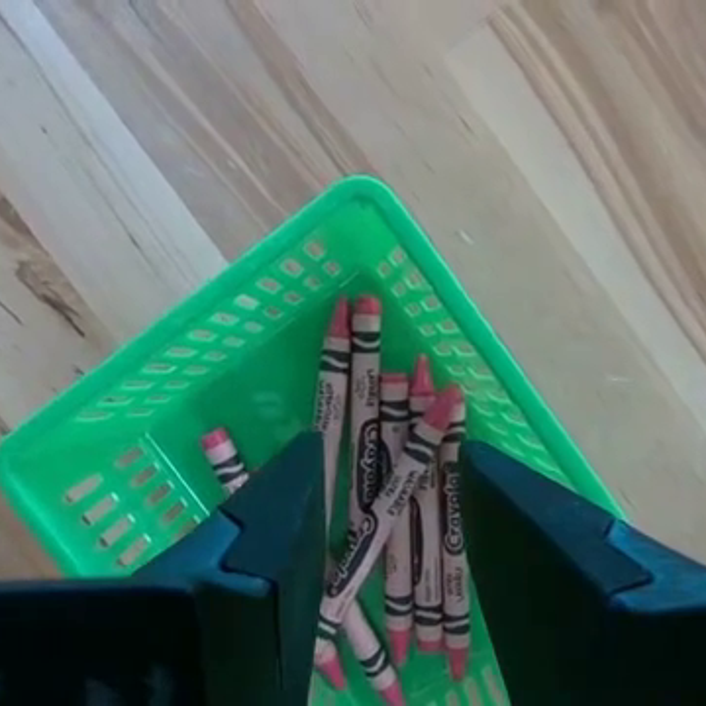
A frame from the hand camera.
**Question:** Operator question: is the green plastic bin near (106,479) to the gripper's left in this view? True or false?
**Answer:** true

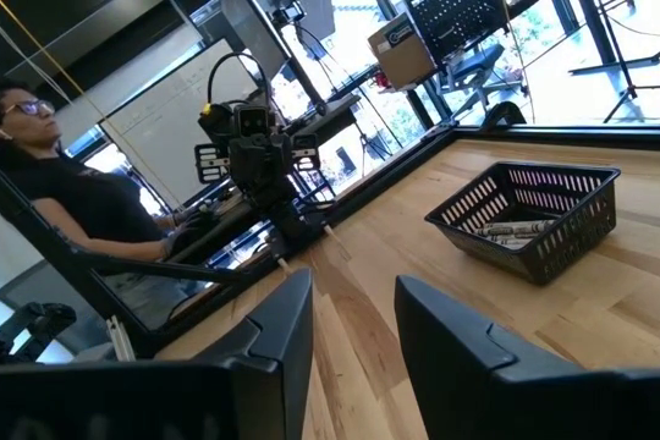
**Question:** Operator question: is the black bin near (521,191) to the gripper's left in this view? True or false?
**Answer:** false

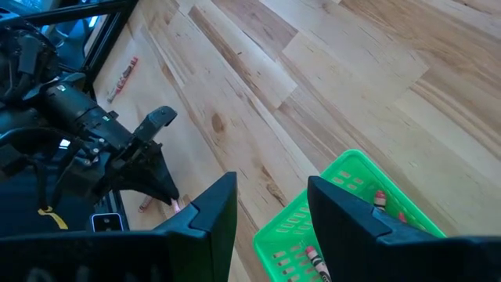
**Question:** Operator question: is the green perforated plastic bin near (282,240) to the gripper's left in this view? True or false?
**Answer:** false

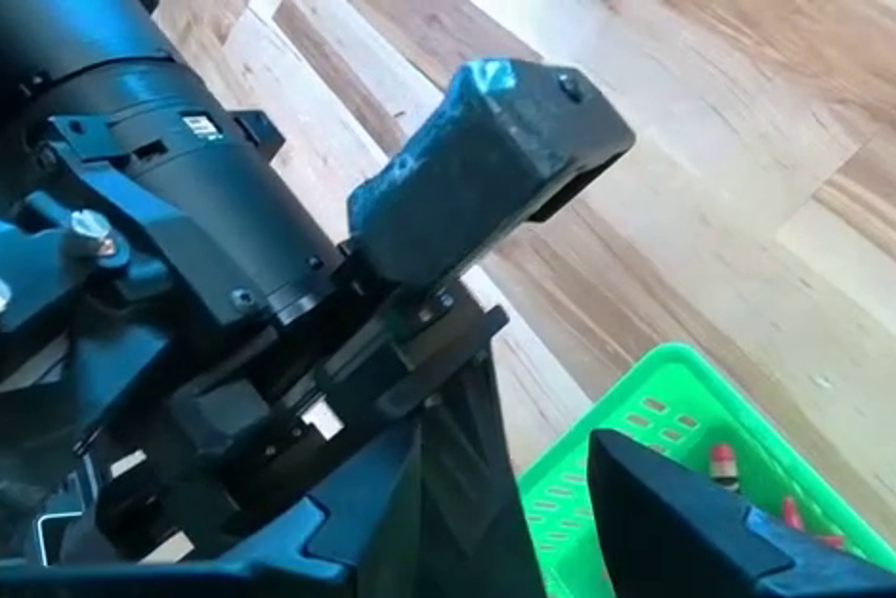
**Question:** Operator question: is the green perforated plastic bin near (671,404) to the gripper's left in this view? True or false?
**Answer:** false

